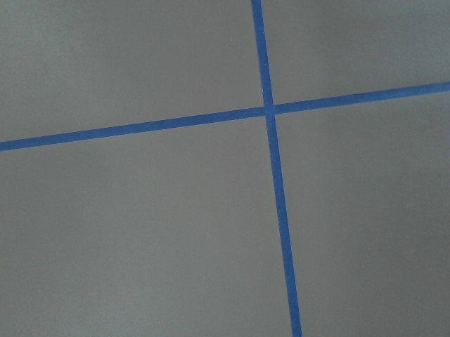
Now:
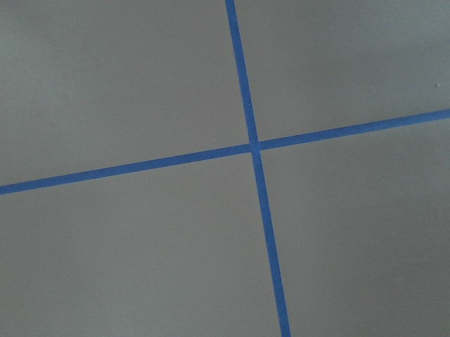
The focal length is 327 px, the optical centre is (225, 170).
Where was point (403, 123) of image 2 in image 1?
[427, 91]
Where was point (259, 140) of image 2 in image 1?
[275, 103]
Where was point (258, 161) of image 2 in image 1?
[272, 125]
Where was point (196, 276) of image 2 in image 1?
[204, 241]
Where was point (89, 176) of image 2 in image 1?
[96, 134]
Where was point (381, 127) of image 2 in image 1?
[403, 94]
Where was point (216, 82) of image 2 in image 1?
[231, 39]
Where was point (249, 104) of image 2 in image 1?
[266, 64]
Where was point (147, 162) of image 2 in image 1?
[156, 122]
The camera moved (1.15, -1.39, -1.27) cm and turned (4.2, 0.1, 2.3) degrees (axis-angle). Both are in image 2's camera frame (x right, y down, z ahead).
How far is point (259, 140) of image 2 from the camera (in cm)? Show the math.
In image 1: (275, 103)
Lens distortion: small
Corrected for the turn = (275, 103) rotated by (-4.2, -0.1, -2.3) degrees = (272, 126)
Parallax in y = 126 - 140 = -14 px
Pixels from centre = 126 - 170 = -44 px
Depth = (focal length * move down - pixels from centre * move ahead) / parallax = (327 * (-1.39) - (-44) * (-1.27)) / (-14) = (-454.53 - 55.88) / (-14) = -510.41 / (-14) = 36.5 cm
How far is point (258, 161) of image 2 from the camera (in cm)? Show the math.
In image 1: (272, 125)
Lens distortion: small
Corrected for the turn = (272, 125) rotated by (-4.2, -0.1, -2.3) degrees = (270, 147)
Parallax in y = 147 - 161 = -14 px
Pixels from centre = 147 - 170 = -23 px
Depth = (focal length * move down - pixels from centre * move ahead) / parallax = (327 * (-1.39) - (-23) * (-1.27)) / (-14) = (-454.53 - 29.21) / (-14) = -483.74 / (-14) = 34.6 cm
